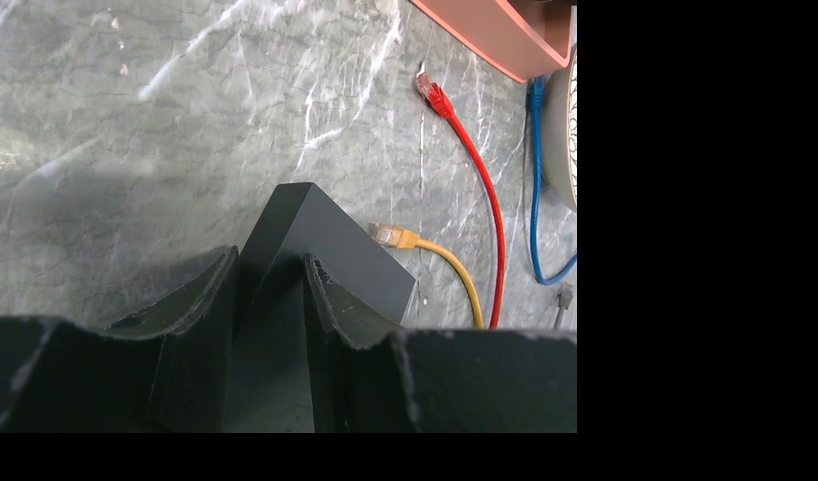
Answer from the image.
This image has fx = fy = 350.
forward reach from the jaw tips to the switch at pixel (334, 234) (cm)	1.5
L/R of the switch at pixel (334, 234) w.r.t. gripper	right
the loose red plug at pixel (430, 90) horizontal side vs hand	right
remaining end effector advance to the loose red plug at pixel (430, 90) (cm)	14.2
